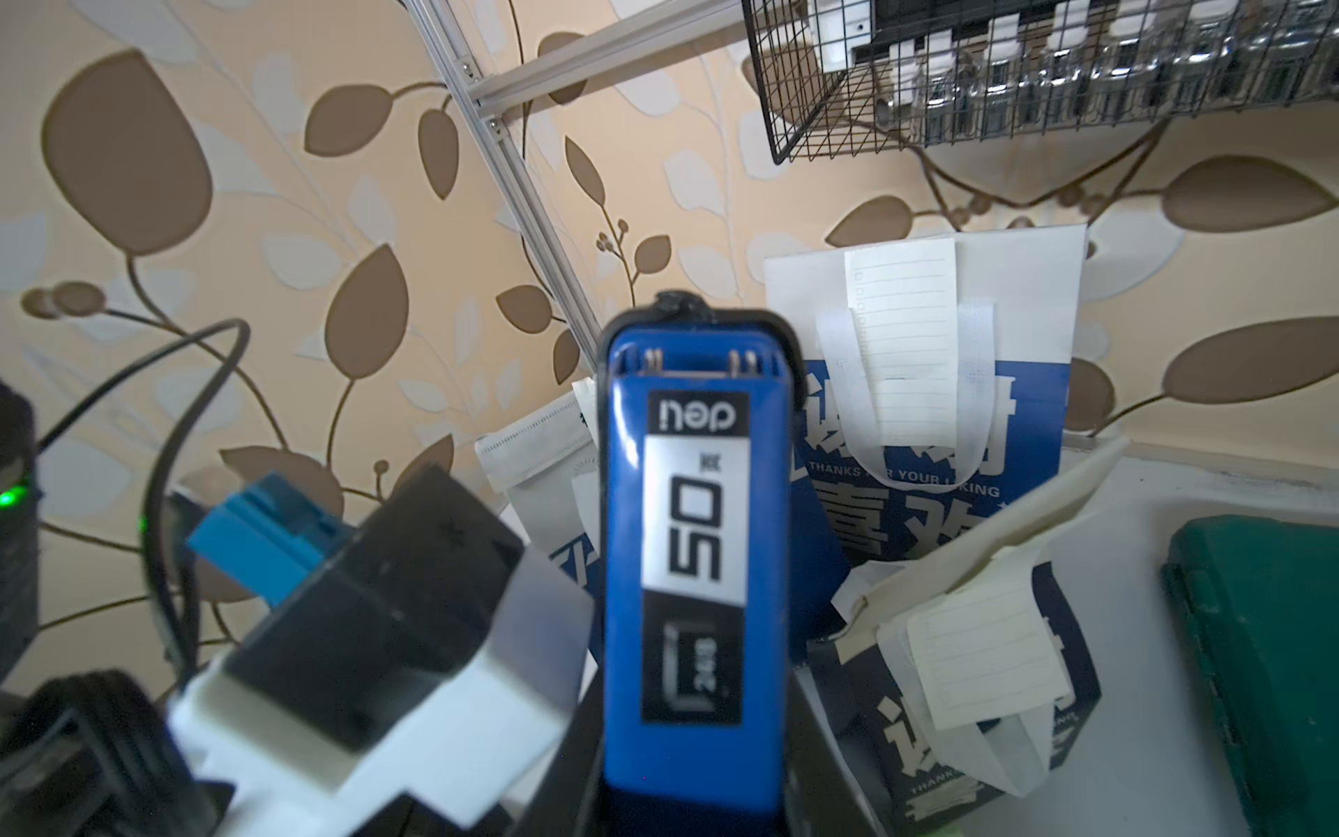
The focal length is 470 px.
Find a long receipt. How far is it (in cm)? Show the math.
Position in the image: (899, 274)
Edge pixels: (900, 241), (906, 445)
Size in pixels = √((906 - 900)² + (445 - 241)²) = 204 px
Actual size ≈ 13.8 cm
Distance from the camera = focal length × actual size / size in pixels = 470 × 13.8 / 204 = 31.8 cm
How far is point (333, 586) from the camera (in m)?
0.078
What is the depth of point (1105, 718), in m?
0.310
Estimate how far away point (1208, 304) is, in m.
0.365
